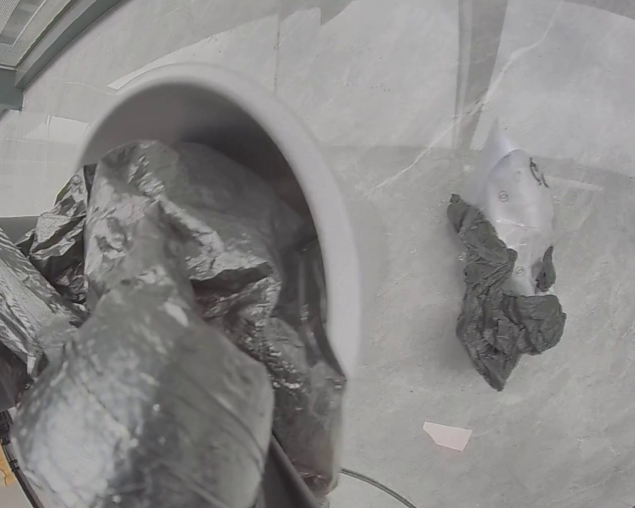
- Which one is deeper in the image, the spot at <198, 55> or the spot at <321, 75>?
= spot at <198, 55>
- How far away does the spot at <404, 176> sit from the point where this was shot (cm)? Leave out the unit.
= 31.4
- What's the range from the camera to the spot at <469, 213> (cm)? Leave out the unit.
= 24.9
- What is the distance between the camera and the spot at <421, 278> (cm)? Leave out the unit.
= 31.5
